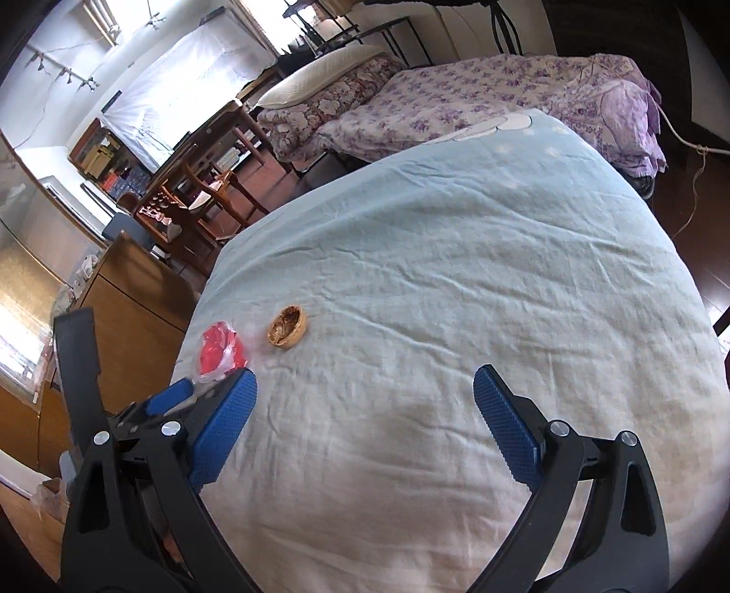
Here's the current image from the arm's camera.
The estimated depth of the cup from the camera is 7.4 in.
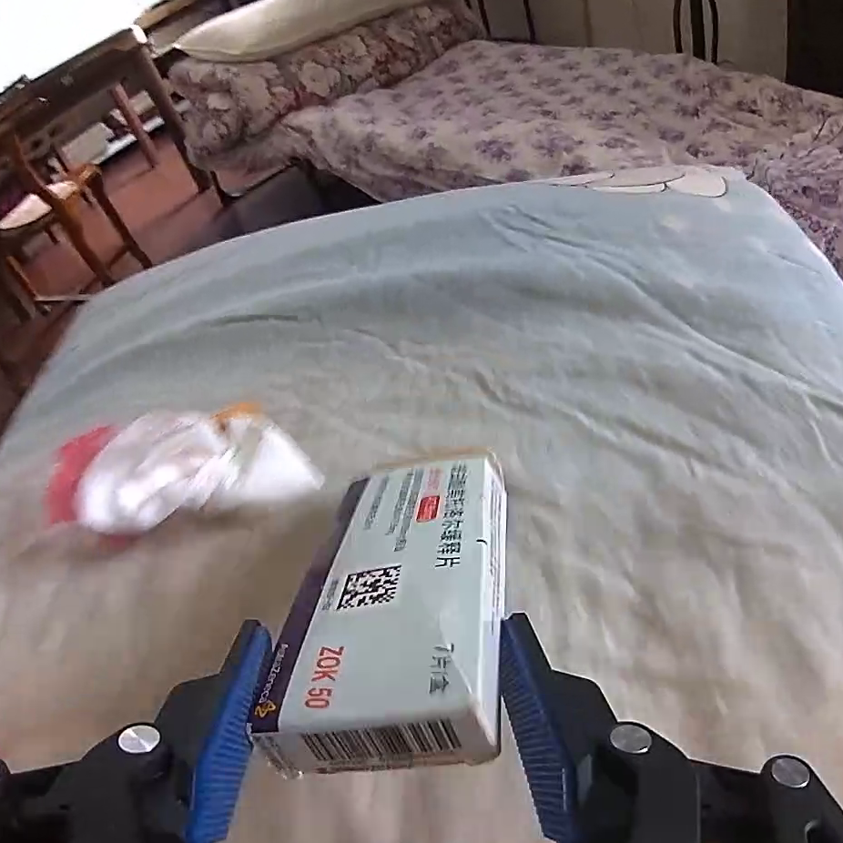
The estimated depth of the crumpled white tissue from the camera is 7.1 in.
